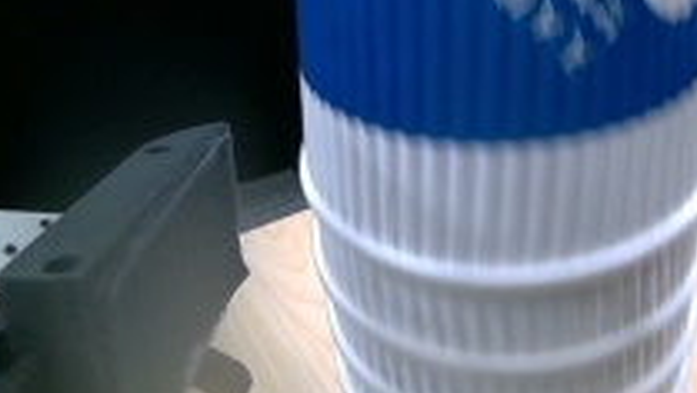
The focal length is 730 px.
Find which of the point at 388,108 and the point at 11,161 lies farther from the camera. Answer: The point at 11,161
Are the camera and the point at 1,31 separated by more than 59 centimeters? Yes or no? Answer: Yes
How far into the scene is the point at 81,158, counting from the camera? Answer: 141.2 centimeters
depth from camera for the point at 421,324 Answer: 10.6 centimeters
I'd like the distance from the camera to the point at 605,128. Answer: 9.0 centimeters
